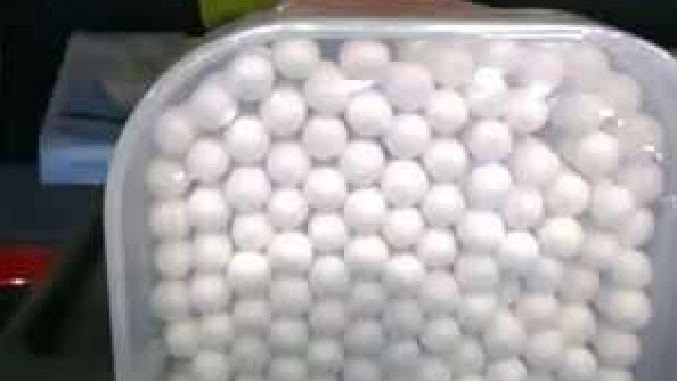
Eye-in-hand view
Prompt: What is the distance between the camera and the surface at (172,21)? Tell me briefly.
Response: That's 87.6 centimeters.

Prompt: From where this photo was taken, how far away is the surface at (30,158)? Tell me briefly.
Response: About 77.6 centimeters.

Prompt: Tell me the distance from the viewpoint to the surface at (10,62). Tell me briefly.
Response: Approximately 83.0 centimeters.

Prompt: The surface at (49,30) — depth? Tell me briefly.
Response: The surface at (49,30) sits about 85.8 centimeters away.

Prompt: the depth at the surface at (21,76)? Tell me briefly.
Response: About 82.5 centimeters from the camera.

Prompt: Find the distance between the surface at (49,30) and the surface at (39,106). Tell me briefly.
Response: It's about 10.5 centimeters.

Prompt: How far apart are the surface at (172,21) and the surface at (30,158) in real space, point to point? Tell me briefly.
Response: Close to 22.9 centimeters.

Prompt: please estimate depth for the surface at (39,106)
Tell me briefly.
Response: Estimated at 81.0 centimeters.

